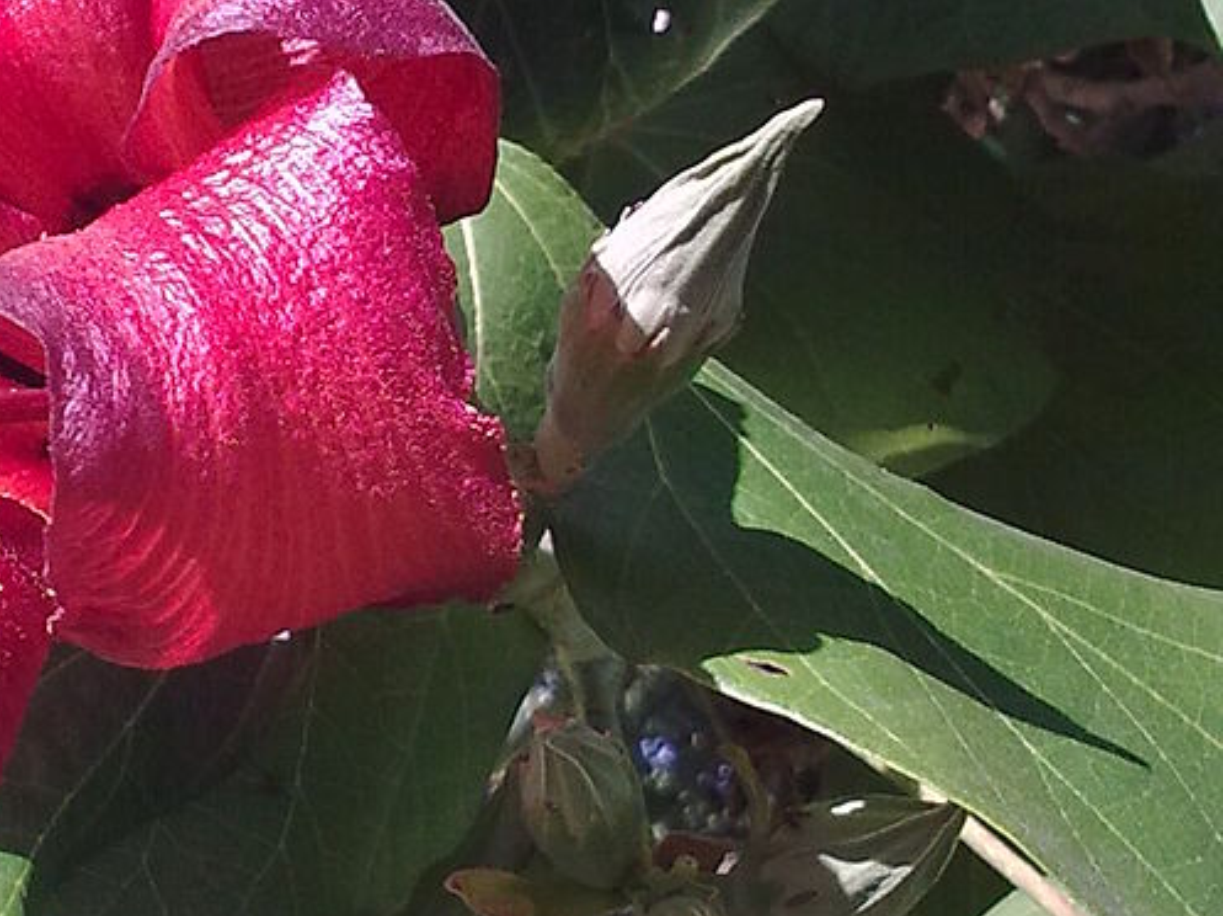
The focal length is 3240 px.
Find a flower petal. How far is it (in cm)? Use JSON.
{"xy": [254, 392], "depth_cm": 27.4}
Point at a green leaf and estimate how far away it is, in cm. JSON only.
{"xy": [318, 801], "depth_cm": 36.9}
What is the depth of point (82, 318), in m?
0.271
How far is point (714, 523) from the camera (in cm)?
34.5
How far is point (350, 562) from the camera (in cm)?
28.1
